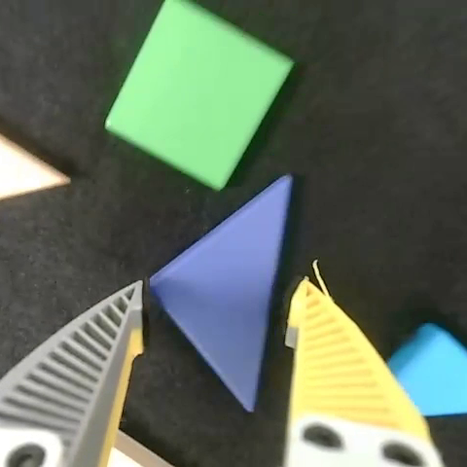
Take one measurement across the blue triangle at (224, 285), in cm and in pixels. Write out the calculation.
True span ≈ 3.1 cm
Endpoints: (155, 274), (270, 293)
Apparent span = √((270 − 155)² + (293 − 274)²) = 117 px
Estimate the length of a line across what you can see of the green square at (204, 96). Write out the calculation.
True span ≈ 3.4 cm
Endpoints: (136, 58), (258, 126)
Apparent span = √((258 − 136)² + (126 − 58)²) = 140 px
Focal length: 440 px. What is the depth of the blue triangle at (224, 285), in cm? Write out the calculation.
Depth = focal length × true span / apparent span = 440 × 3.1 / 117 = 11.7 cm
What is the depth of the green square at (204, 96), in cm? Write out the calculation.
Depth = focal length × true span / apparent span = 440 × 3.4 / 140 = 10.7 cm
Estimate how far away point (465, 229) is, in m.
0.111
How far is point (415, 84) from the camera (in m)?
0.107
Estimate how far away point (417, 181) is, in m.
0.111
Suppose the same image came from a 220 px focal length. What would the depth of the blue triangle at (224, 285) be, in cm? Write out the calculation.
Depth = focal length × true span / apparent span = 220 × 3.1 / 117 = 5.8 cm
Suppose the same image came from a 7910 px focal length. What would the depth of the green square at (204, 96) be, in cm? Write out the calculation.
Depth = focal length × true span / apparent span = 7910 × 3.4 / 140 = 192.1 cm
